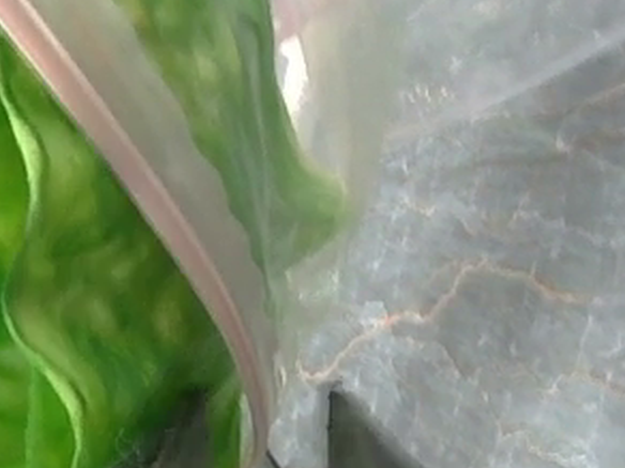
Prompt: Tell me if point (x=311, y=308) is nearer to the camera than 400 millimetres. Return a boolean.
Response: False

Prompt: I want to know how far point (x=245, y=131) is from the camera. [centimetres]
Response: About 14 centimetres.

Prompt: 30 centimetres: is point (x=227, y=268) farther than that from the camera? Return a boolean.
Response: False

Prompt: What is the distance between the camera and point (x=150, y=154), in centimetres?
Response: About 11 centimetres.

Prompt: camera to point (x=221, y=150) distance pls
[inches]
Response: About 5 inches.

